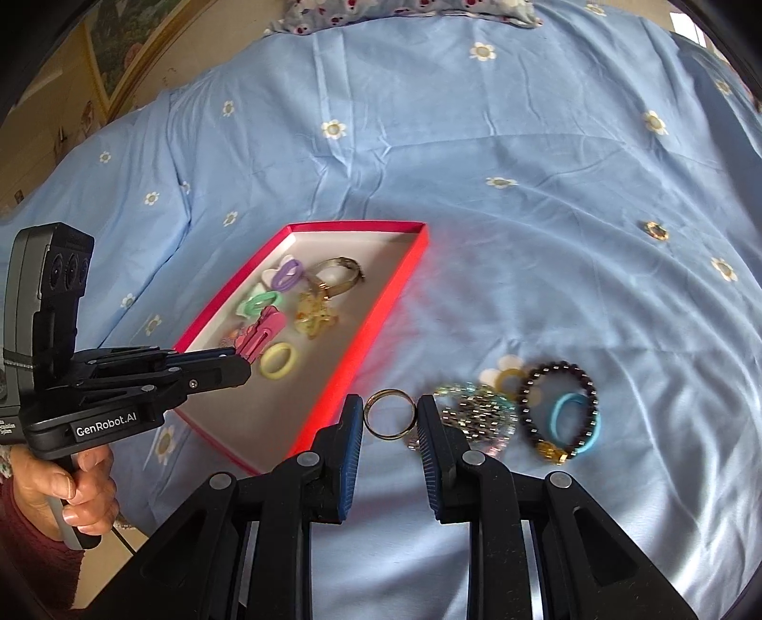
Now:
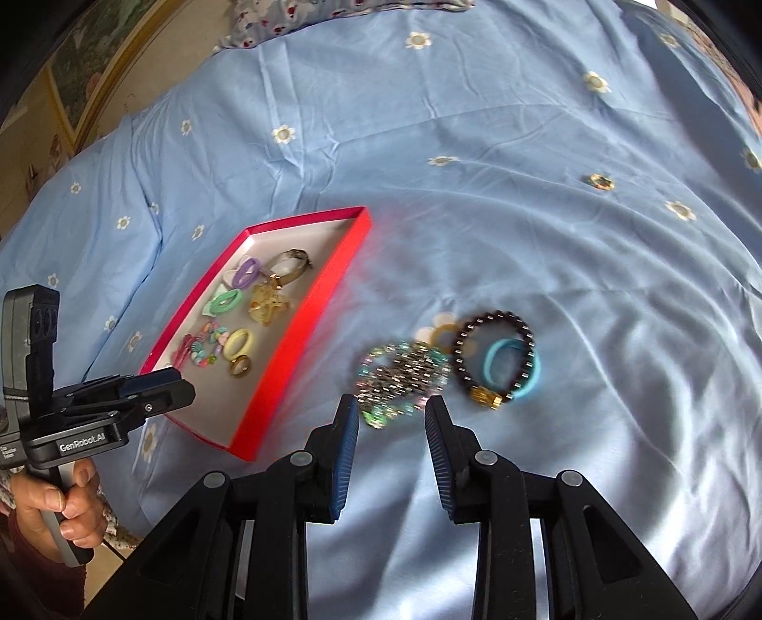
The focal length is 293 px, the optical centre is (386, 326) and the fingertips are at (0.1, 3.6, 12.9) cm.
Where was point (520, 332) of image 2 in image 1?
[585, 387]
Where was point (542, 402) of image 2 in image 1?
[598, 460]
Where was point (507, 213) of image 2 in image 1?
[572, 254]
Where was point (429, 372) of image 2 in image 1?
[496, 419]
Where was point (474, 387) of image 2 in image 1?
[540, 441]
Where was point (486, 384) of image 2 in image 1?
[553, 439]
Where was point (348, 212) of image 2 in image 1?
[406, 226]
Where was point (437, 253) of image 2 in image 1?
[502, 287]
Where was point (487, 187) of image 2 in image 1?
[549, 221]
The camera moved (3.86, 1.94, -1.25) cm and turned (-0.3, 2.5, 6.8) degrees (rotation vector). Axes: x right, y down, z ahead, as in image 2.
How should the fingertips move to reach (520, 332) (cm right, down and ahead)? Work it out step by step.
Match in image 1: (585, 387)
Lens distortion: too large to triangulate
Estimated depth ≈ 16.9 cm
Right of the camera ≈ 8.4 cm
Down from the camera ≈ 0.3 cm
From the fingertips = (right, down, depth) - fingertips = (8.4, 0.3, 16.9) - (0.1, 3.6, 12.9) = (8.3, -3.3, 4.0) cm
Is that point where the fingertips would close? no
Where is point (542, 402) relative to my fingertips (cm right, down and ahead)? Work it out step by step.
Match in image 1: (598, 460)
Lens distortion: too large to triangulate
Estimated depth ≈ 13.8 cm
Right of the camera ≈ 8.4 cm
Down from the camera ≈ 4.0 cm
From the fingertips = (right, down, depth) - fingertips = (8.4, 4.0, 13.8) - (0.1, 3.6, 12.9) = (8.3, 0.4, 0.9) cm
Is that point where the fingertips would close? no
